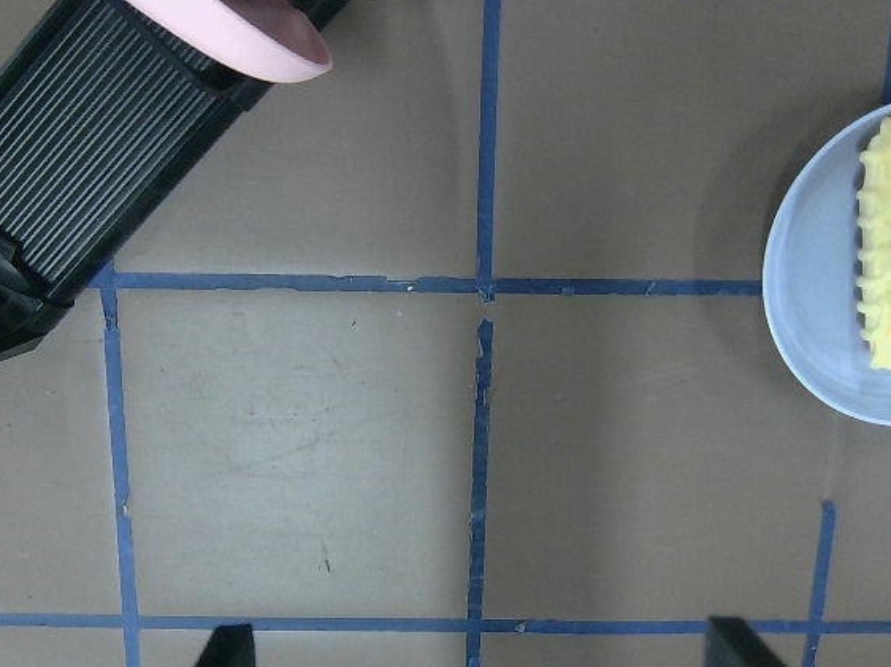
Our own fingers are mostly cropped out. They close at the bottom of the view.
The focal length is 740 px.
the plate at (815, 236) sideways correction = right by 234 millimeters
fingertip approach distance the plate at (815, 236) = 313 millimeters
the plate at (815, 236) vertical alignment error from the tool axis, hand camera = up by 109 millimeters
